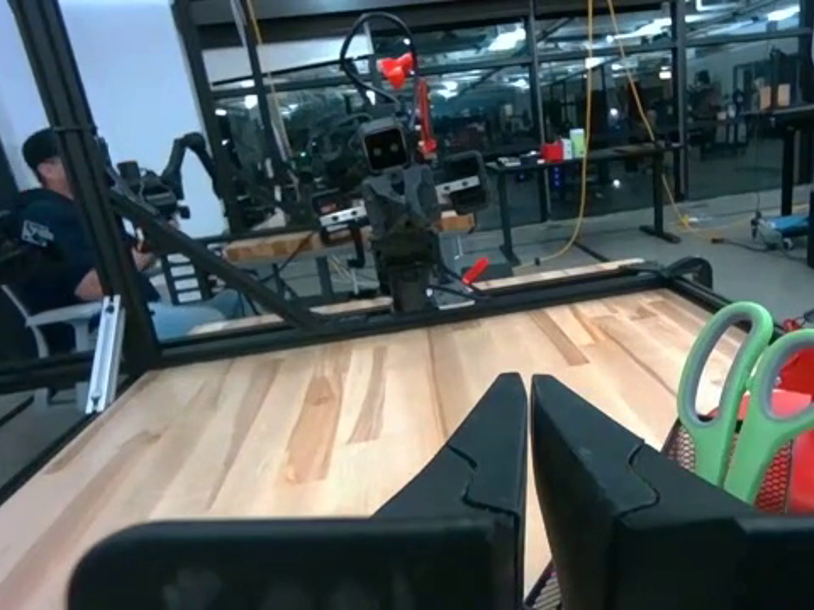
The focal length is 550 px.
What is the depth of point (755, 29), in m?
4.483
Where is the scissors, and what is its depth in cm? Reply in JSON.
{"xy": [770, 353], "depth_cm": 26.3}
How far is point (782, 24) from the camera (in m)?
4.503
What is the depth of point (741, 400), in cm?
26.8
